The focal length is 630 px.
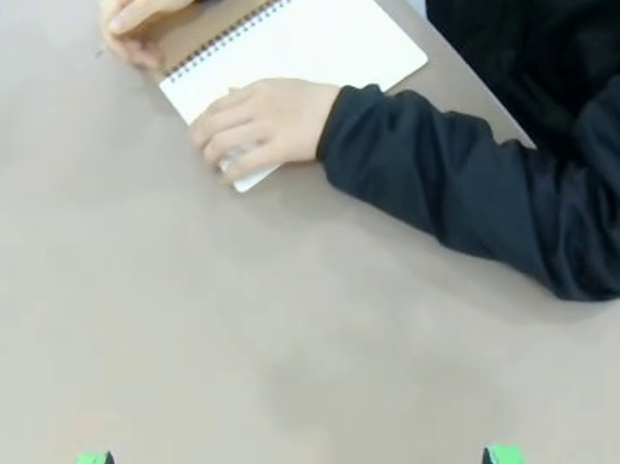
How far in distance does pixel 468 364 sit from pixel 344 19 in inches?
13.21

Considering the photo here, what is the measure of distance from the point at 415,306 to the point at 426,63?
0.737 ft

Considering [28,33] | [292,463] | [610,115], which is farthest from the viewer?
[28,33]

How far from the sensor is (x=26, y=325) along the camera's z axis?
0.554m

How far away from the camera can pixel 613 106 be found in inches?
16.64

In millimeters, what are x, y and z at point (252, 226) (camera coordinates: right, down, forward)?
(-50, -5, 547)

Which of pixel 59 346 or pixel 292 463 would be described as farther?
pixel 59 346

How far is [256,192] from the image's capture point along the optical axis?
55.5 centimetres

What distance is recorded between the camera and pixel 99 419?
0.525 m

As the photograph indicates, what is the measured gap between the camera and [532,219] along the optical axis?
1.504 feet

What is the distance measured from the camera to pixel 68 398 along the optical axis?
53.3 cm

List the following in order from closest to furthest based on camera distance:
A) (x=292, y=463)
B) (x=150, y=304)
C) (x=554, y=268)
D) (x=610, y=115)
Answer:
(x=610, y=115) < (x=554, y=268) < (x=292, y=463) < (x=150, y=304)

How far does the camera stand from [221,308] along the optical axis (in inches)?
21.03

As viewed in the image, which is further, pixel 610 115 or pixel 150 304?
pixel 150 304

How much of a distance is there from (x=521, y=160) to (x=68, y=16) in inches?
19.23

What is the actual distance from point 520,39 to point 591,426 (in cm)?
36.1

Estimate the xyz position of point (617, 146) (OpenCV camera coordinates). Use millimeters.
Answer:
(223, -68, 424)

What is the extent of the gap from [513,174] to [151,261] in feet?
1.034

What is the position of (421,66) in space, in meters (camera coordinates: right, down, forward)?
(0.100, -0.154, 0.564)

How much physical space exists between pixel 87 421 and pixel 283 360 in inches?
7.45

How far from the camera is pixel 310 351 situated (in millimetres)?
516

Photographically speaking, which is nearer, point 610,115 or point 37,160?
point 610,115

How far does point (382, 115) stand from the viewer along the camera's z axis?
486 mm
